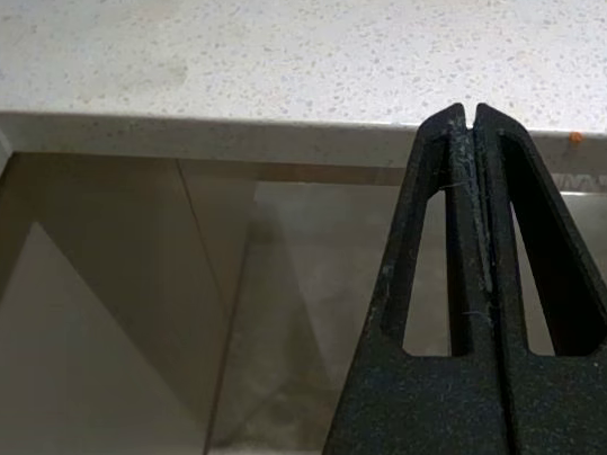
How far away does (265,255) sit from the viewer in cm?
140.3

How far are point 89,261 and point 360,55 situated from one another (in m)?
0.310

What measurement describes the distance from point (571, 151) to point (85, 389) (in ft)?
1.483

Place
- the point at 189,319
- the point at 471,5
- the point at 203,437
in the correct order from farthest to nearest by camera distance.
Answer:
the point at 203,437, the point at 189,319, the point at 471,5

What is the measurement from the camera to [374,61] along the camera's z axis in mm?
451

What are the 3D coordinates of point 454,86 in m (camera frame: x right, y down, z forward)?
(0.092, -0.086, 0.435)

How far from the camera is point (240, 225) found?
1250 mm

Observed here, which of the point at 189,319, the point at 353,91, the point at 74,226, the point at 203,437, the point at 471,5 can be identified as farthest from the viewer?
the point at 203,437

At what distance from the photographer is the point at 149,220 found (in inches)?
30.75

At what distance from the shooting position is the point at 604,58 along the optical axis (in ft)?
1.449

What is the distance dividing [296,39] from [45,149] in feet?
0.539

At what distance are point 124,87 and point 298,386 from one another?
87.8cm

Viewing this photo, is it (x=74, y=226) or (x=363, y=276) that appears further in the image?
(x=363, y=276)

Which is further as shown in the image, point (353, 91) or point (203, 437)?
point (203, 437)

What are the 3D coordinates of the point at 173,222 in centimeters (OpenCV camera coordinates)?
(-14.4, -0.7, 87.3)

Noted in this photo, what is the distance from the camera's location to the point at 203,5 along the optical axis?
0.492m

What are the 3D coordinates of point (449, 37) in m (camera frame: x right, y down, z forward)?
(0.095, -0.123, 0.461)

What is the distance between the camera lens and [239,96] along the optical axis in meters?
0.438

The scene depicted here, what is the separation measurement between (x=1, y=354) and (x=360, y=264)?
90.6 cm

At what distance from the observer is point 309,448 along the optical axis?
1.184 meters

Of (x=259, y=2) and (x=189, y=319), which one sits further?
(x=189, y=319)

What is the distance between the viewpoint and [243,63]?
0.455 m

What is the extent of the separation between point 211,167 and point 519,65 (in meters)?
0.638
